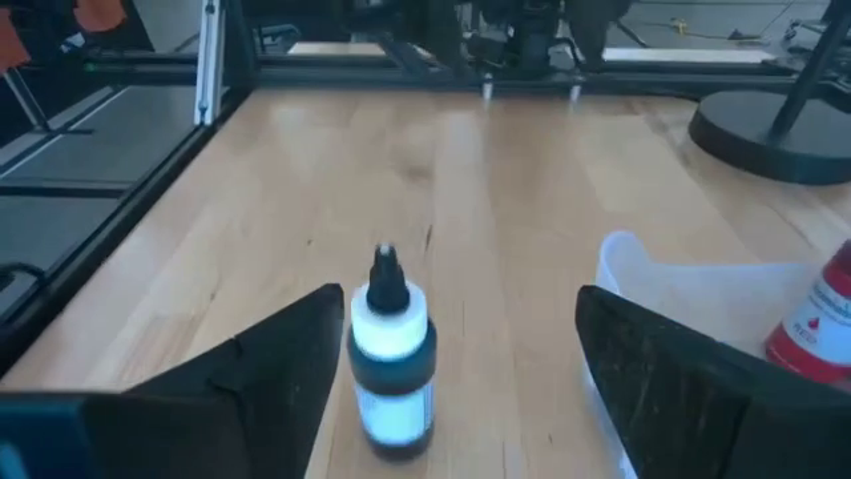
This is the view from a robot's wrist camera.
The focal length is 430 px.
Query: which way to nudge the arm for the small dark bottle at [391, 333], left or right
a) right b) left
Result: b) left
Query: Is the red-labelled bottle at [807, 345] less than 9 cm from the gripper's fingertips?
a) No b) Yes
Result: a) No
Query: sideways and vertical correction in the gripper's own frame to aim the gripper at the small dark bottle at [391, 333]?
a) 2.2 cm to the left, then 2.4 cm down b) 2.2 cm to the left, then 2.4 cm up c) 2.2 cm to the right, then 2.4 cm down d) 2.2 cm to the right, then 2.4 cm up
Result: a) 2.2 cm to the left, then 2.4 cm down
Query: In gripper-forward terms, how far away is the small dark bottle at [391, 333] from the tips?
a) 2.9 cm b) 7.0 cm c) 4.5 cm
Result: a) 2.9 cm
